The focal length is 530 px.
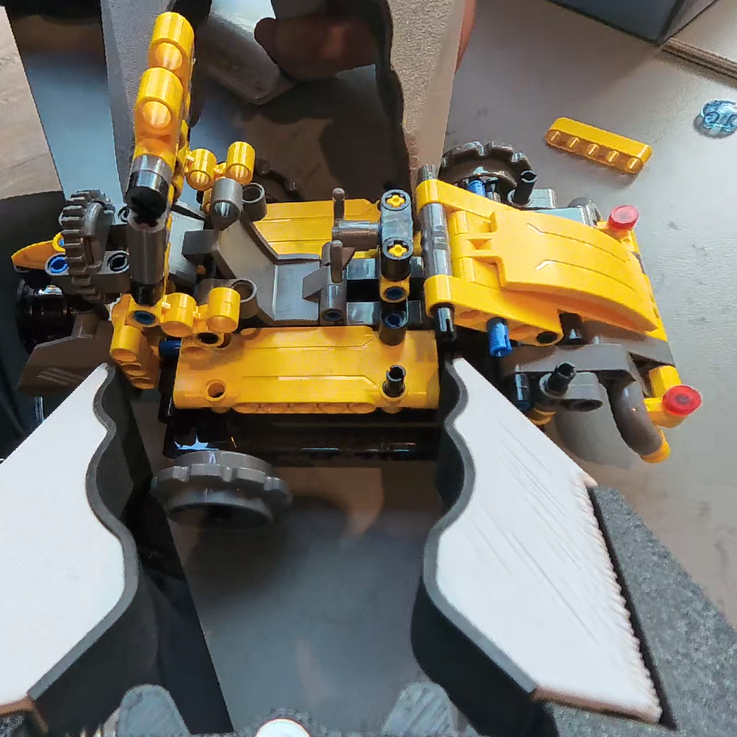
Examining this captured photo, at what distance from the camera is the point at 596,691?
0.063 metres

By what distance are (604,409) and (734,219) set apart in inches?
3.83

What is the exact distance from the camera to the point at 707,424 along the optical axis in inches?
7.21

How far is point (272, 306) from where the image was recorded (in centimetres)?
14.5

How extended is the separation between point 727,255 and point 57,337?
0.756ft

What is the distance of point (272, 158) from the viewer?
242 mm

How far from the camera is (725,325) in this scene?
0.662 ft

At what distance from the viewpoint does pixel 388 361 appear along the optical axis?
5.61 inches

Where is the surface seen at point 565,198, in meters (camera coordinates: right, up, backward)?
(0.074, 0.065, -0.230)

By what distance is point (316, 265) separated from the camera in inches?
6.01

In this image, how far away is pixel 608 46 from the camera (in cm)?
27.7

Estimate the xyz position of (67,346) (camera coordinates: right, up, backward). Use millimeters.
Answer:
(-84, 6, -136)

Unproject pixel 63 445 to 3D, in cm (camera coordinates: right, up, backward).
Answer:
(-5.8, -1.5, -9.0)

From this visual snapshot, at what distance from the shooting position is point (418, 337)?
14.5cm
